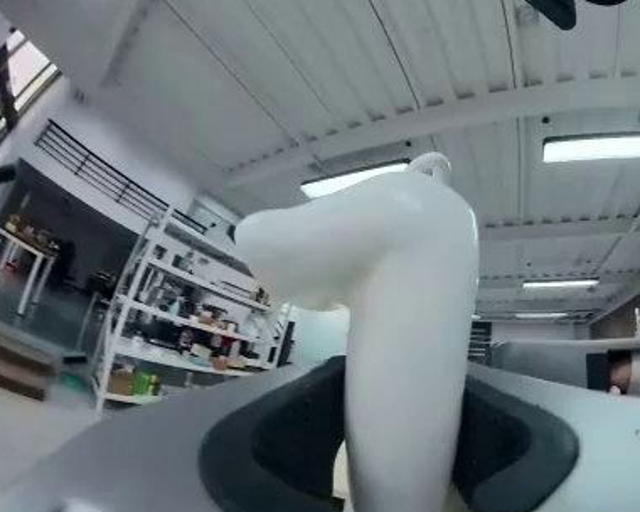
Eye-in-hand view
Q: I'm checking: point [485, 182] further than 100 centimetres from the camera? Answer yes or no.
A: yes
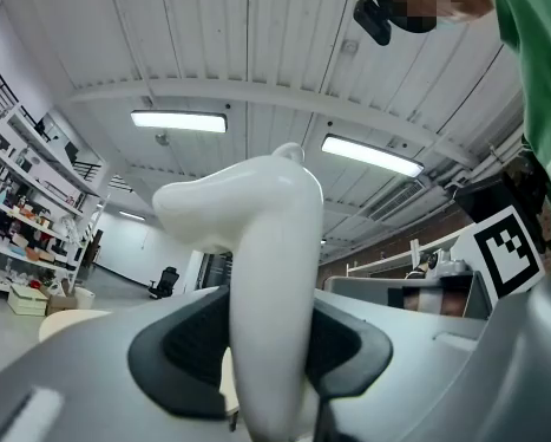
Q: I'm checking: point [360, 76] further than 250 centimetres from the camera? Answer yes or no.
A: no
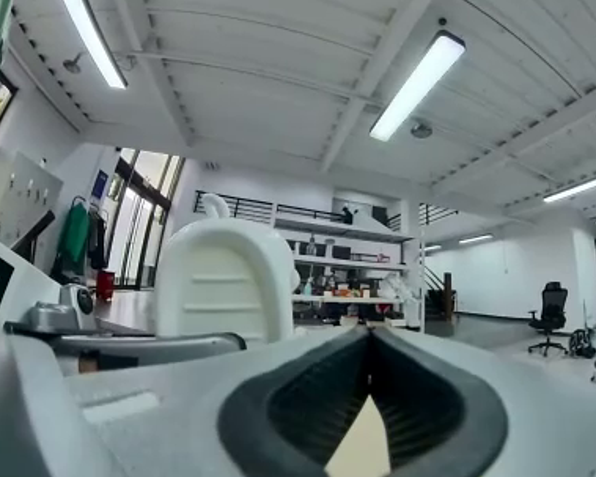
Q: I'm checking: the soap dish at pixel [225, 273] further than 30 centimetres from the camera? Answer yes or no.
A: no
